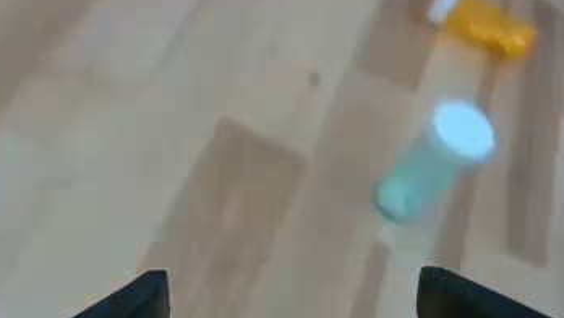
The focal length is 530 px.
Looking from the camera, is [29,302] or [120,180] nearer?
[29,302]

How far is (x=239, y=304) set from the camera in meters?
0.21

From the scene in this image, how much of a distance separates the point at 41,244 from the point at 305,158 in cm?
12.7

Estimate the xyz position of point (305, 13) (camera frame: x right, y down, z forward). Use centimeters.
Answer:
(1.3, -8.4, 31.6)

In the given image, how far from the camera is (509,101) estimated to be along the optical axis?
12.82 inches

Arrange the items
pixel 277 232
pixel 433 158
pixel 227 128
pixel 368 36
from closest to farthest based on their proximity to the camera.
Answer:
pixel 433 158
pixel 277 232
pixel 227 128
pixel 368 36

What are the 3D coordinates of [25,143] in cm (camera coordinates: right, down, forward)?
(-11.2, -0.7, 22.3)

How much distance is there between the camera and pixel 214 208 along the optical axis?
233 mm

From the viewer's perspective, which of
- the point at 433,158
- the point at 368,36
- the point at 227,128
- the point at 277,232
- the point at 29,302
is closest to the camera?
the point at 29,302

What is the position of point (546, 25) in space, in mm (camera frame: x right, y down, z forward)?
(179, -90, 377)

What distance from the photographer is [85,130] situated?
0.23 meters

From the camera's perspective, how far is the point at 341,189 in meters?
0.26

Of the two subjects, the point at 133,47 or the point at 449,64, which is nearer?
the point at 133,47

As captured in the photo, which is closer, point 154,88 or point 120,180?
point 120,180

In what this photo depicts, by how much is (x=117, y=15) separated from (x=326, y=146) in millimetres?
129

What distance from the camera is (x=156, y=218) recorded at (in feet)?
0.73

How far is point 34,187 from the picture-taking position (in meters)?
0.21

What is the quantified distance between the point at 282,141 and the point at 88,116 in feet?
0.31

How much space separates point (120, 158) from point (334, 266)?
0.11 meters

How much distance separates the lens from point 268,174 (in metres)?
0.25

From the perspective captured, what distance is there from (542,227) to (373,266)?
10.3 cm

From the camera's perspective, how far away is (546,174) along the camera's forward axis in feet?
0.99

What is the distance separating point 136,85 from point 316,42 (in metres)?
0.11
